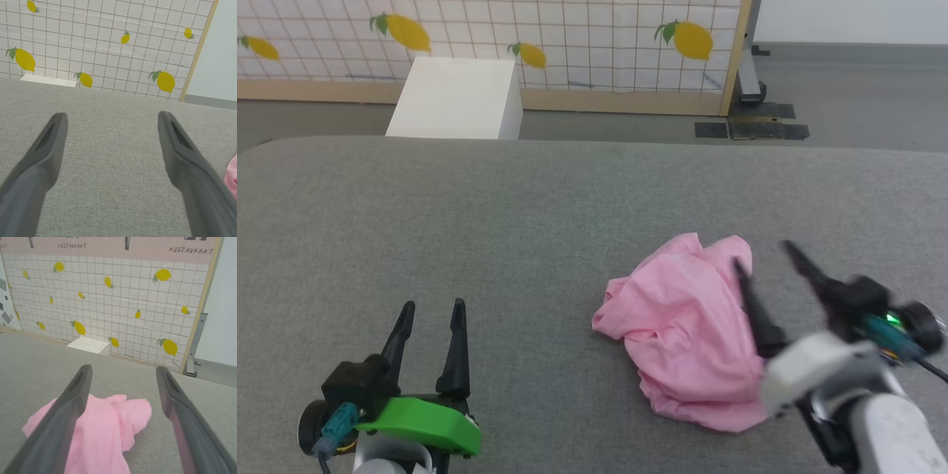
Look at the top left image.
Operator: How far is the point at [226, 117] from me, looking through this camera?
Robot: 44.4 centimeters
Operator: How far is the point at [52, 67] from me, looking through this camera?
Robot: 90.7 centimeters
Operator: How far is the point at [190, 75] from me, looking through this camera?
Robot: 94.2 centimeters
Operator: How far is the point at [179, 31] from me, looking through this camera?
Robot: 84.6 centimeters
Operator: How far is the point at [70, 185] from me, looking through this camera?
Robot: 23.6 centimeters
